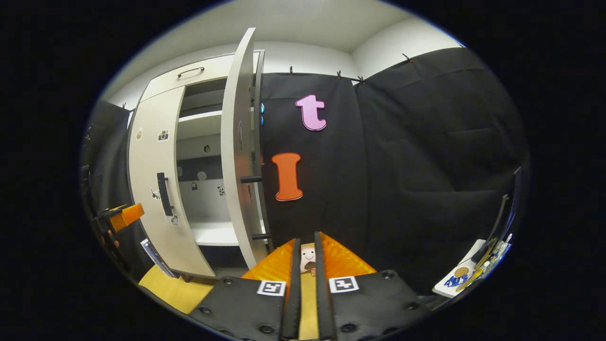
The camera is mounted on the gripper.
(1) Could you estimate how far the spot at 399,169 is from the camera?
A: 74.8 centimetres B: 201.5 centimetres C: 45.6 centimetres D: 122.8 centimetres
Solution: A
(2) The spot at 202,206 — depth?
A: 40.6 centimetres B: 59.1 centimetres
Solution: B
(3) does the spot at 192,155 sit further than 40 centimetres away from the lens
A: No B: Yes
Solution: B
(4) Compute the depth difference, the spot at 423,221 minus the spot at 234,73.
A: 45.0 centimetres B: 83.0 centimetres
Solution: A
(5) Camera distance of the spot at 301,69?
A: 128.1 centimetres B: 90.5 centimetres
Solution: B
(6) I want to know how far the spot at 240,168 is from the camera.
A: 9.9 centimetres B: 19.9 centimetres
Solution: B
